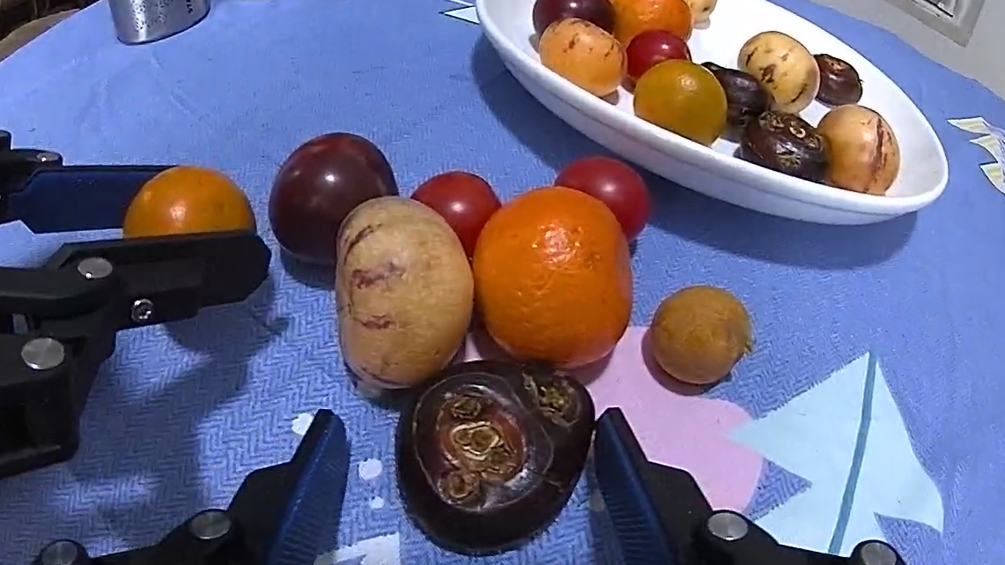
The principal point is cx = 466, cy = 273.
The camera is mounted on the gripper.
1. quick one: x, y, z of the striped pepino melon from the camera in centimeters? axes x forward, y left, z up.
(11.2, 1.5, -0.2)
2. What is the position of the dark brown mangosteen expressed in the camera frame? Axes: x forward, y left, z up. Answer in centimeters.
(11.0, -0.5, -3.7)
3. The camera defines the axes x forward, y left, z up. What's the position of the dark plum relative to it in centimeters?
(14.2, 3.7, 2.4)
